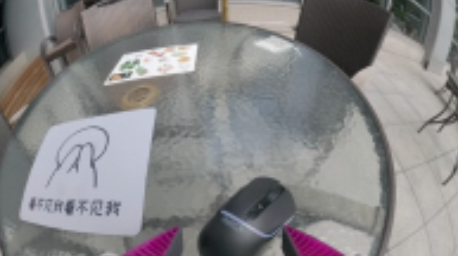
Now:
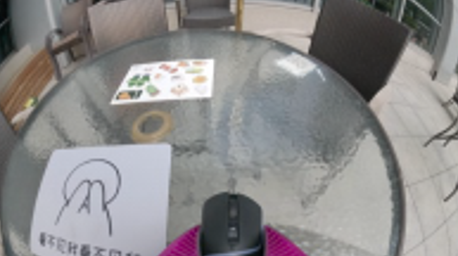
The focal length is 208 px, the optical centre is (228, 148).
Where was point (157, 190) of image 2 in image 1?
[141, 144]
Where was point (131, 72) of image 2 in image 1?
[123, 59]
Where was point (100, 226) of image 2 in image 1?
[87, 181]
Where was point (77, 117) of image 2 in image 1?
[72, 99]
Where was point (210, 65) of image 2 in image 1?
[193, 48]
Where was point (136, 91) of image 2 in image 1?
[127, 73]
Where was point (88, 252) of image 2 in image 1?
[73, 206]
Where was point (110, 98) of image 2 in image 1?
[103, 80]
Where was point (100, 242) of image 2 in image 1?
[85, 195]
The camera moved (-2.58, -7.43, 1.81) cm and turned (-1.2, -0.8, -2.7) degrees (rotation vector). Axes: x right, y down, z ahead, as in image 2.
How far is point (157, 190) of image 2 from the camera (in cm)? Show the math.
In image 1: (141, 144)
Lens distortion: too large to triangulate
Depth ≈ 26.5 cm
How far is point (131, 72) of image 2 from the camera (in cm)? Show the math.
In image 1: (123, 59)
Lens distortion: too large to triangulate
Depth ≈ 45.3 cm
